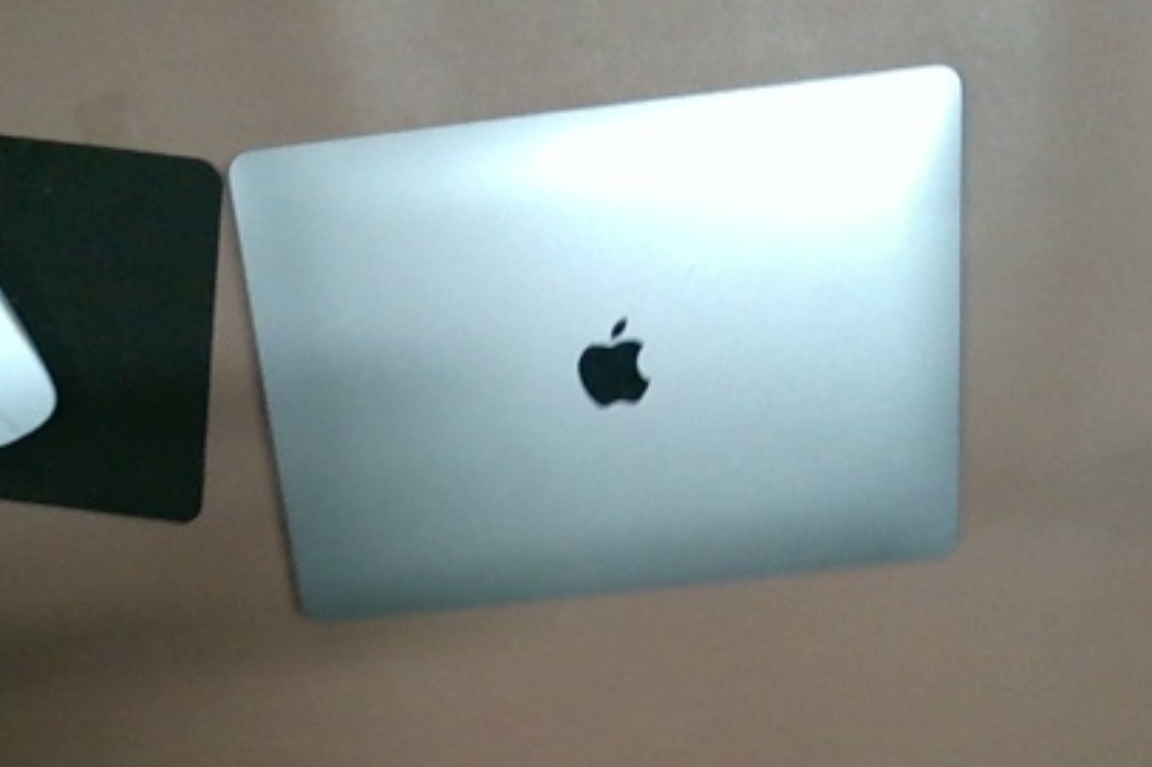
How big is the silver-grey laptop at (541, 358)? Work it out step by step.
Physical size ~ 30.2 cm
Endpoints: (265, 393), (956, 308)
Apparent size = sqrt((956 - 265)**2 + (393 - 308)**2) = 696 px
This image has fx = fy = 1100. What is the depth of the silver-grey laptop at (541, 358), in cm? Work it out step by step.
Distance from the camera = focal length * physical size / apparent size = 1100 * 30.2 / 696 = 47.7 cm
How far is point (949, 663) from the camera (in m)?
0.522
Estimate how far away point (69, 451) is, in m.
0.500
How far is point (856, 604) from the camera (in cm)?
51.4
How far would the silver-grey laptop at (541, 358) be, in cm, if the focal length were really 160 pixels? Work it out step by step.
Distance from the camera = focal length * physical size / apparent size = 160 * 30.2 / 696 = 6.9 cm
